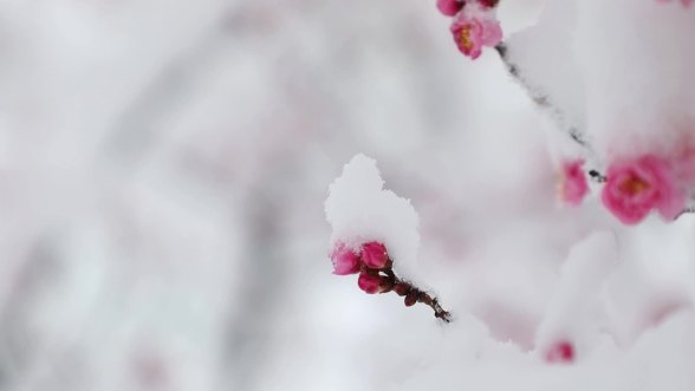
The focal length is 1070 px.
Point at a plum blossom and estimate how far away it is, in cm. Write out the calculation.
Position in the image: (642, 189)
Opposite edges: (604, 188), (683, 191)
Size in pixels = √((683 - 604)² + (191 - 188)²) = 79 px
Actual size ≈ 2.0 cm
Depth = focal length · actual size / size in pixels = 1070 · 2.0 / 79 = 27.1 cm
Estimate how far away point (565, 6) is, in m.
0.301
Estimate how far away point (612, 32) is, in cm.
25.7
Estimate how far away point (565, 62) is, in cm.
29.1
